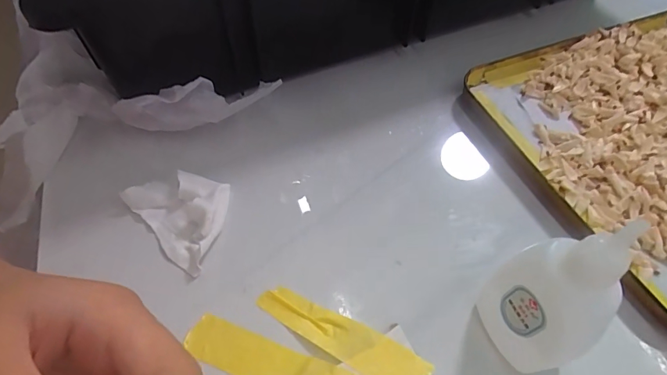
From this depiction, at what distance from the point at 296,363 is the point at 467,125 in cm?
17.9

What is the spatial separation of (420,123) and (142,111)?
17.4 centimetres

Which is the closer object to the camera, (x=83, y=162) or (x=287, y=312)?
(x=287, y=312)

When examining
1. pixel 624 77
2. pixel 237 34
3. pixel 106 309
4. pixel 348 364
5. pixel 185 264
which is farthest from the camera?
pixel 624 77

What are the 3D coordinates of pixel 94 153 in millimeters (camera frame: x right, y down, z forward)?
(-149, -21, 250)

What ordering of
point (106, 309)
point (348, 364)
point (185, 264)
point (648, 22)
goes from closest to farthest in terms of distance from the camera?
point (106, 309), point (348, 364), point (185, 264), point (648, 22)

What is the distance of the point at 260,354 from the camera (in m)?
0.18

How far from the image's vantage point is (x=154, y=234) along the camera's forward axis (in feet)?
0.72

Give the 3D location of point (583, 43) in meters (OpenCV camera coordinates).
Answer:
(0.183, -0.105, 0.295)

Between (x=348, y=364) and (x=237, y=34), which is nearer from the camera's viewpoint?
(x=348, y=364)

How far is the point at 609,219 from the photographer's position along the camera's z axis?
0.22 metres

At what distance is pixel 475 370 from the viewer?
0.596ft

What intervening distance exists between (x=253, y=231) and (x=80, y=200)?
103 mm

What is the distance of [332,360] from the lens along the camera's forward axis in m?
0.18

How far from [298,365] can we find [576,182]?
181mm

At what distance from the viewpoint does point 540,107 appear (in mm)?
270

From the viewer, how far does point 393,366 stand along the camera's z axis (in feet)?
0.58

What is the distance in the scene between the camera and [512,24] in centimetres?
33.7

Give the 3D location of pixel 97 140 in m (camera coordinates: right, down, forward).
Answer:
(-0.151, -0.030, 0.257)

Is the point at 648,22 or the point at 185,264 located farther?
the point at 648,22

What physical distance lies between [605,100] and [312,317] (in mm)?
235

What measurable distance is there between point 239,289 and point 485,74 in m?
0.22

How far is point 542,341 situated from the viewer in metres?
0.16
